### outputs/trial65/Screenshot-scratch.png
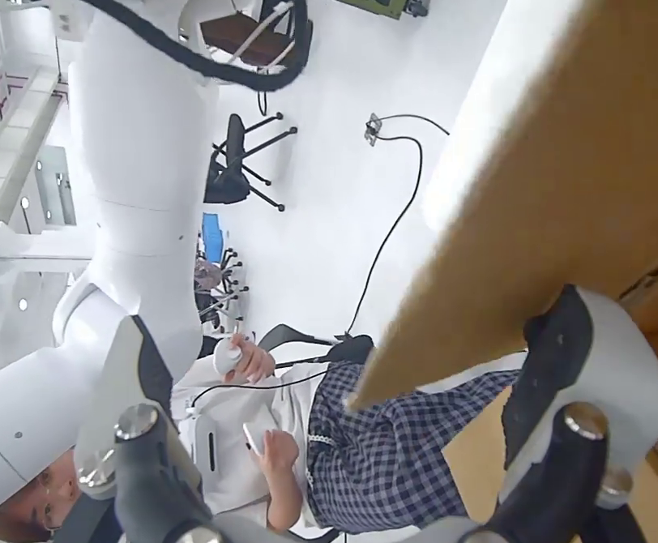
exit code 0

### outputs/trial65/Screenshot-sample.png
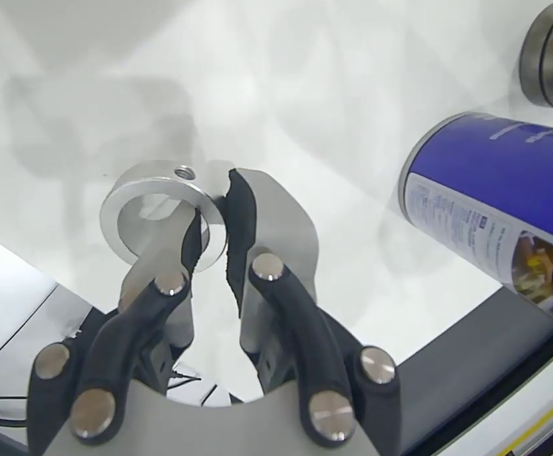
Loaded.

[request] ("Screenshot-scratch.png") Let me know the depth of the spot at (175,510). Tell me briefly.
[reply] 0.06 meters or so.
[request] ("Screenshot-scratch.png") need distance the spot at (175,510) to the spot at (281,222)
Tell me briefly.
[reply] 3.02 meters
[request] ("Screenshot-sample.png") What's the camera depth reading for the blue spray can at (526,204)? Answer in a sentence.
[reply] The camera is 0.12 meters from the blue spray can at (526,204).
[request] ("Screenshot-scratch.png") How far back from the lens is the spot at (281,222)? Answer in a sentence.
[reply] It's about 3.04 meters away.
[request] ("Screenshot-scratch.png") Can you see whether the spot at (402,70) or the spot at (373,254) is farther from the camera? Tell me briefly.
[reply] the spot at (373,254)
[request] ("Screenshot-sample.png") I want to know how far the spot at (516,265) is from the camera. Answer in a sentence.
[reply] That's 0.12 meters.
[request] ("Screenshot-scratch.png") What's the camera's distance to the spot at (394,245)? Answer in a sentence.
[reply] It's about 1.68 meters away.
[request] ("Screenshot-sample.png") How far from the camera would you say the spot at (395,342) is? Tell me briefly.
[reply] 0.23 meters from the camera.
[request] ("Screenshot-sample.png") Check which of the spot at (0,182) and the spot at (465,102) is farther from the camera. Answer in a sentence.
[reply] The spot at (465,102) lies farther out.
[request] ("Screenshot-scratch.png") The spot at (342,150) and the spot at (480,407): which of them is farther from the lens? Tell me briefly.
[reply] Looks like the spot at (342,150).
